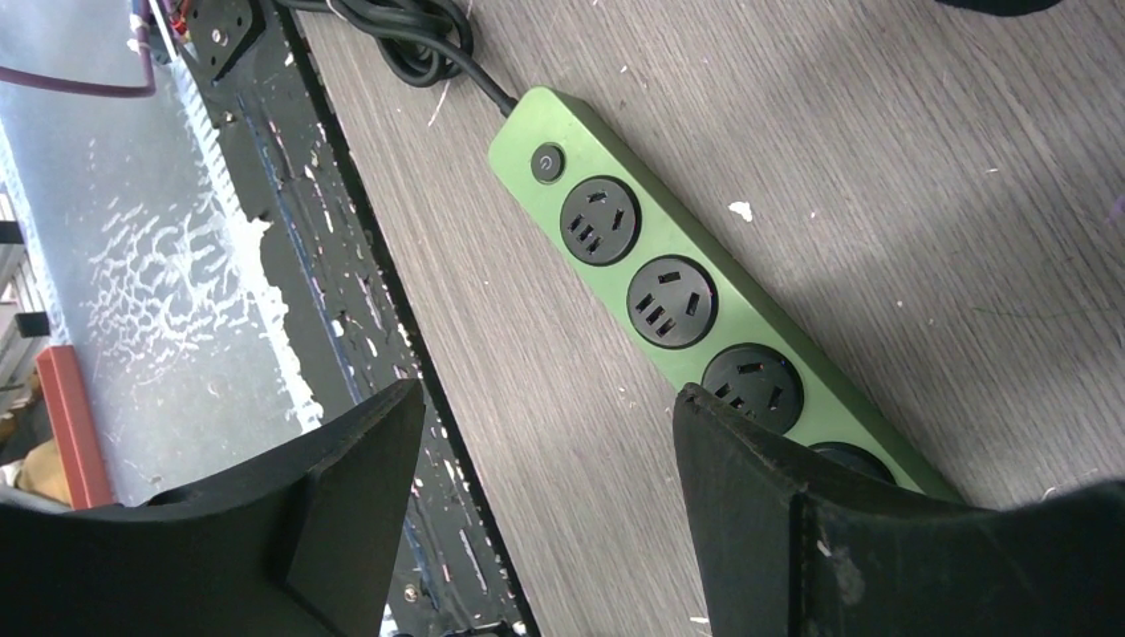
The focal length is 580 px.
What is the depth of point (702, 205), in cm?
24.1
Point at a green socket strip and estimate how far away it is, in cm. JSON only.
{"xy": [663, 292], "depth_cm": 22.2}
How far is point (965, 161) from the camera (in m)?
0.192
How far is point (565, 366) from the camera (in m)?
0.286
